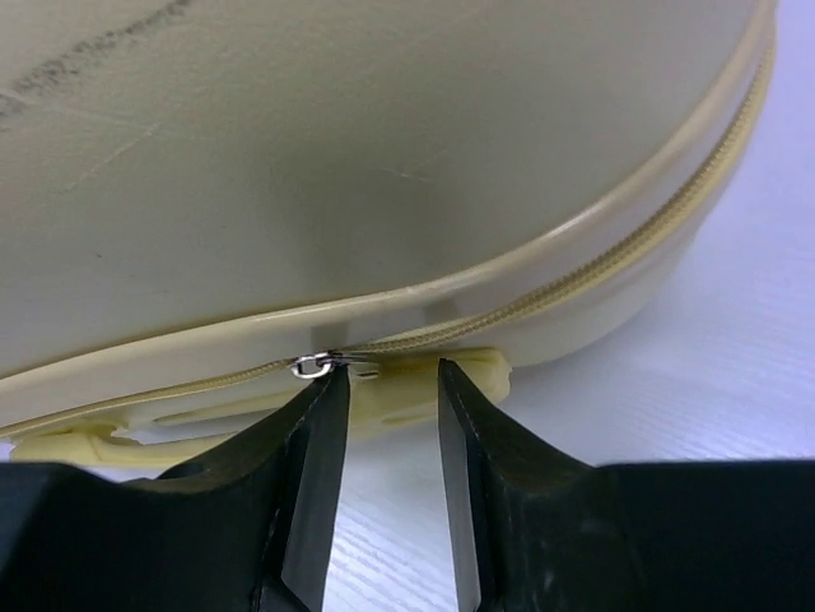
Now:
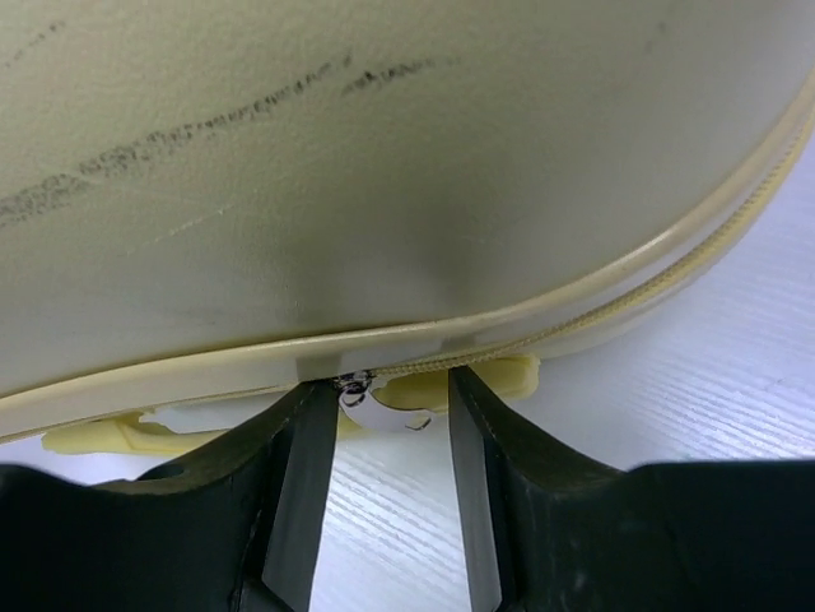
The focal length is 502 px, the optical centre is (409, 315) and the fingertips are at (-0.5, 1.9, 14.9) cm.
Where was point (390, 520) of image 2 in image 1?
[369, 540]
